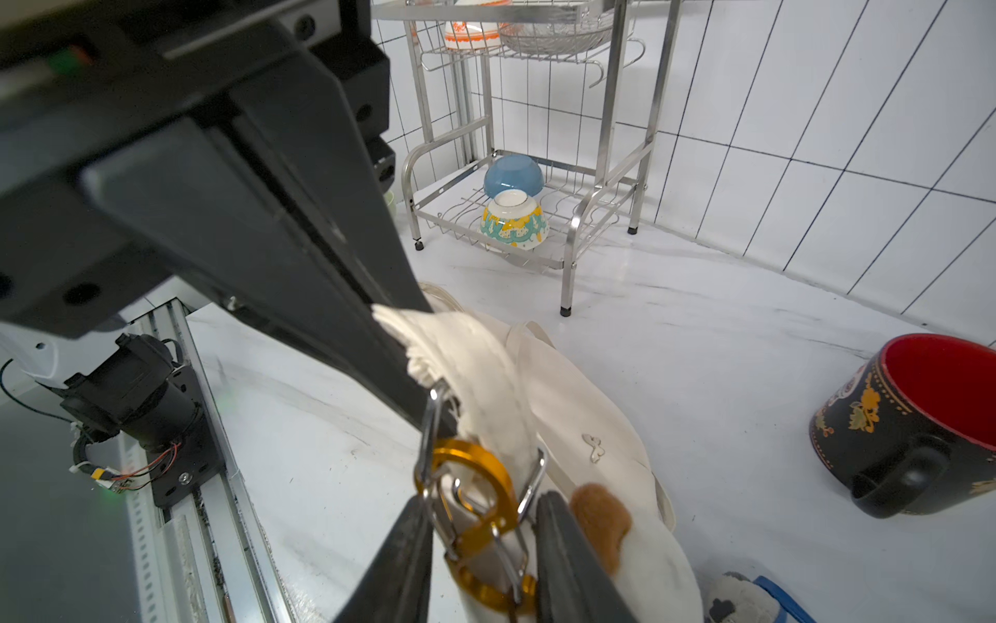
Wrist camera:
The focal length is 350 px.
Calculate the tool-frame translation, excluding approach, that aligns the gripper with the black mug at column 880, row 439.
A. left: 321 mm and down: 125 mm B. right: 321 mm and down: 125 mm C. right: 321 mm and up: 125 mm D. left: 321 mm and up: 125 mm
B.
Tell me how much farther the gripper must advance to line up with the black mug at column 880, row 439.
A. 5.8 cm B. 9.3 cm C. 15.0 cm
C.
